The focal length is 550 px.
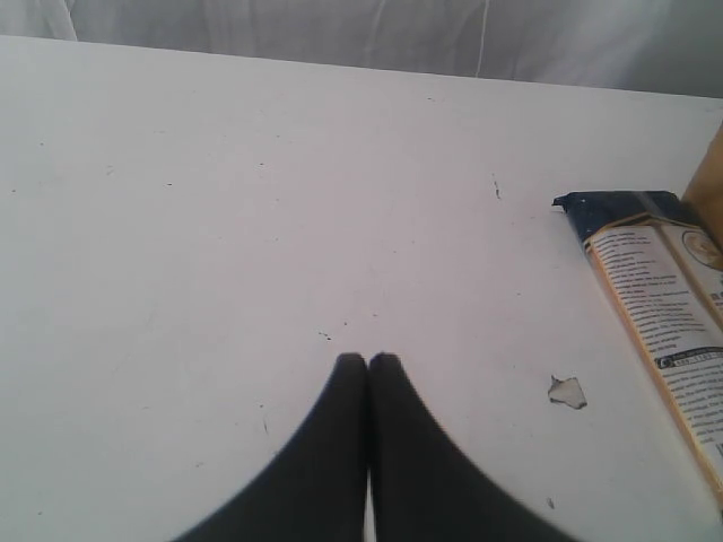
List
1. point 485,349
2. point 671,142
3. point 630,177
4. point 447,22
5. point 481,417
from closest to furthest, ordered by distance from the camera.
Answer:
point 481,417 → point 485,349 → point 630,177 → point 671,142 → point 447,22

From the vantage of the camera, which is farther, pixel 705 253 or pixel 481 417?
pixel 705 253

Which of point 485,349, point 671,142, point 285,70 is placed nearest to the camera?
point 485,349

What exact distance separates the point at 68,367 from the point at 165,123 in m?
0.303

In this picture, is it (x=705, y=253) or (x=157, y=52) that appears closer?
(x=705, y=253)

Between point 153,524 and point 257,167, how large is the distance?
1.021 feet

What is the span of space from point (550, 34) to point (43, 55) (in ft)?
2.062

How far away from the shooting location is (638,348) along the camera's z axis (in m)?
0.335

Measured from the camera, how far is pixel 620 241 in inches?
15.31

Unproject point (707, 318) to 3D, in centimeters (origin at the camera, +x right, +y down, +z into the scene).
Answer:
(20.6, 4.3, 33.2)

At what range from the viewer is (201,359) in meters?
0.311

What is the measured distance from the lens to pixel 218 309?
0.343m

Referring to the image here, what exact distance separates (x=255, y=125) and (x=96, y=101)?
166 mm

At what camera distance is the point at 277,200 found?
44.6 cm

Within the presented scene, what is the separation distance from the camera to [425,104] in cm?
62.7

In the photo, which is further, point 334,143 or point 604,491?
point 334,143

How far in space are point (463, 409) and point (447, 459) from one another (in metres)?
0.230

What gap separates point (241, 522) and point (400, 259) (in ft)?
1.107

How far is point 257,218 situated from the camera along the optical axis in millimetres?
424

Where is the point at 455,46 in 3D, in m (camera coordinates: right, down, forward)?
(0.131, -0.271, 0.760)

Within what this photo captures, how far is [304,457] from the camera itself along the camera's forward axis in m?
0.077

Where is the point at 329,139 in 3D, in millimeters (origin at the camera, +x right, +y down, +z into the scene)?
(-29, -104, 541)

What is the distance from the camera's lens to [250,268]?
1.235 ft
